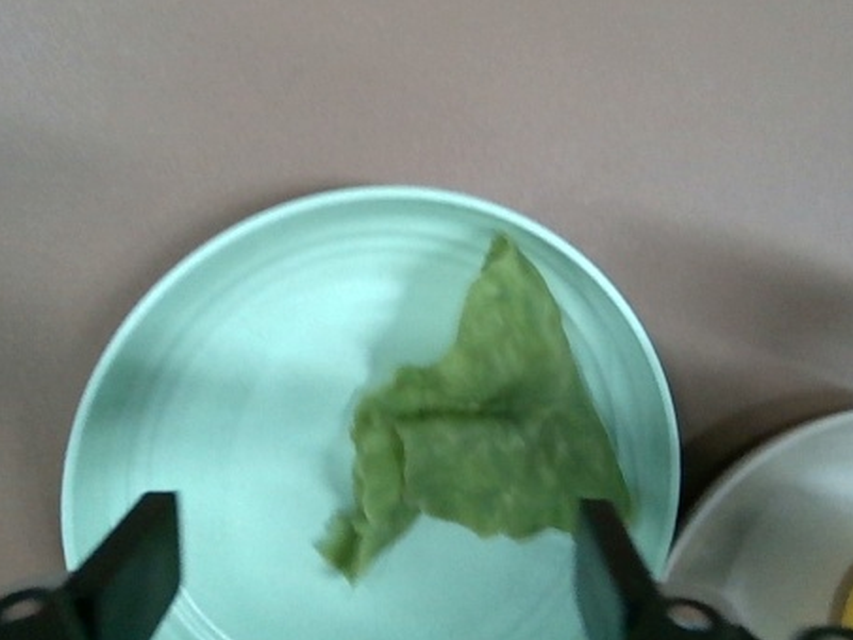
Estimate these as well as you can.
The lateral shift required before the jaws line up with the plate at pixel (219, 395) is 5.5 centimetres left.
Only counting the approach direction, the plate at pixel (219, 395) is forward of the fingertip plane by 6.9 centimetres.
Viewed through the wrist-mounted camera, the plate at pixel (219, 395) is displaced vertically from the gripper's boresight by 1.4 centimetres up.
